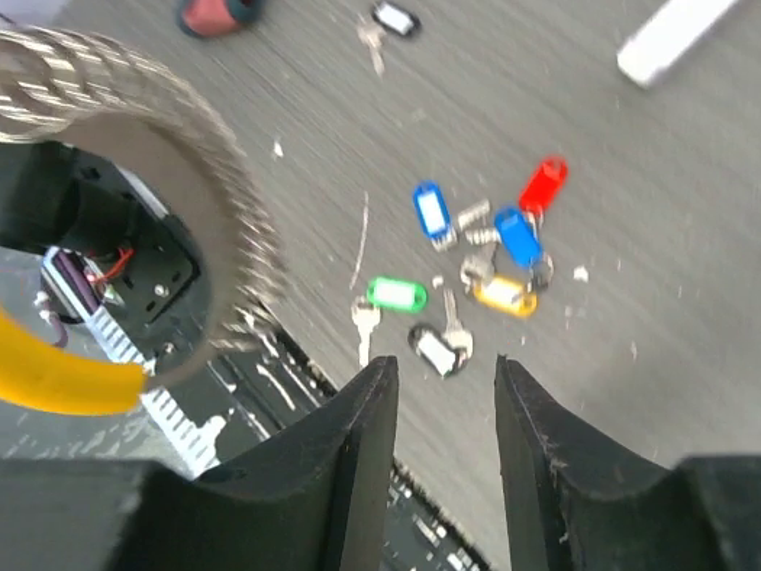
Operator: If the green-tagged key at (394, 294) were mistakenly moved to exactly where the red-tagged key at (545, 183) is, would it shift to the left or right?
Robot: right
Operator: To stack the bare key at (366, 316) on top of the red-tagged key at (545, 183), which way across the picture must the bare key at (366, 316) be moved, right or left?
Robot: right
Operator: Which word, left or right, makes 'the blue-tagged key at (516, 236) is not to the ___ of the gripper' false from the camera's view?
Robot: right
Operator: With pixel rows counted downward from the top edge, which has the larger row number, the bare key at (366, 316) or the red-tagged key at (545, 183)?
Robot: the bare key
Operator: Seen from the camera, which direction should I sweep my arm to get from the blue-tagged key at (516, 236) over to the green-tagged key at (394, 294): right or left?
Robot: left
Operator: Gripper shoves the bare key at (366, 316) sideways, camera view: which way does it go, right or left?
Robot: left
